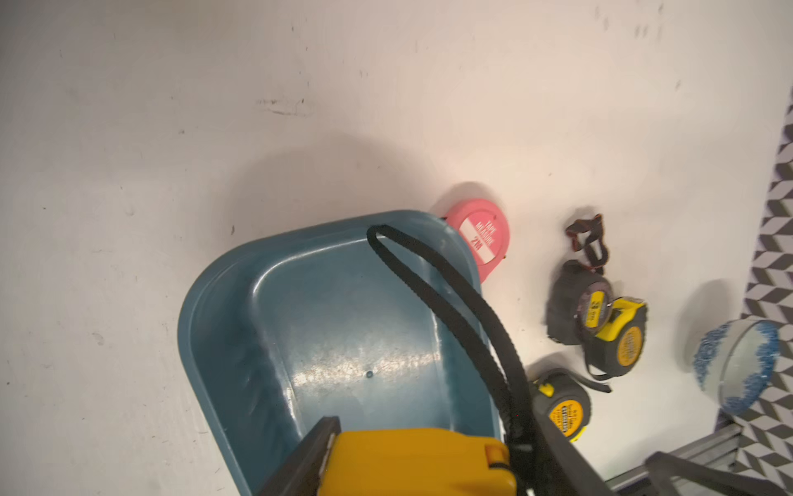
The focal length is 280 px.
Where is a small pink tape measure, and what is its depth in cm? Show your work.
Pixel: (477, 219)
Opposite edges: (465, 200), (500, 262)
Span in pixels = sqrt((500 - 465)^2 + (262 - 200)^2) = 71 px
Real span ≈ 5.9 cm
Depth = focal length * real span / span in pixels = 280 * 5.9 / 71 = 23.3 cm
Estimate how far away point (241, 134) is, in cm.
18.4
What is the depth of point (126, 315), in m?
0.179
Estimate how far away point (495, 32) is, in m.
0.228
